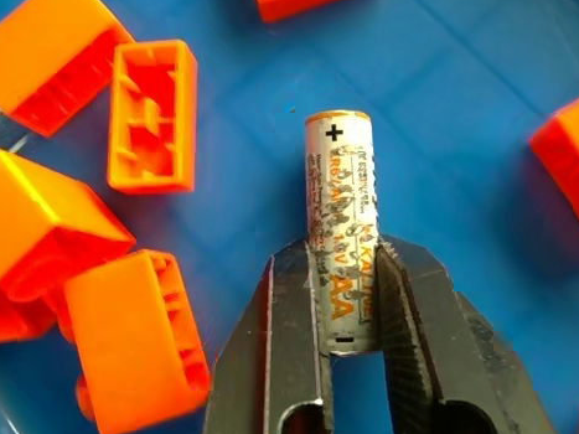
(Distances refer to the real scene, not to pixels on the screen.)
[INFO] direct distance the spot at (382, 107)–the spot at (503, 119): 29 millimeters.
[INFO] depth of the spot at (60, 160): 125 millimeters.
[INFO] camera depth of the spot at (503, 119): 116 millimeters.
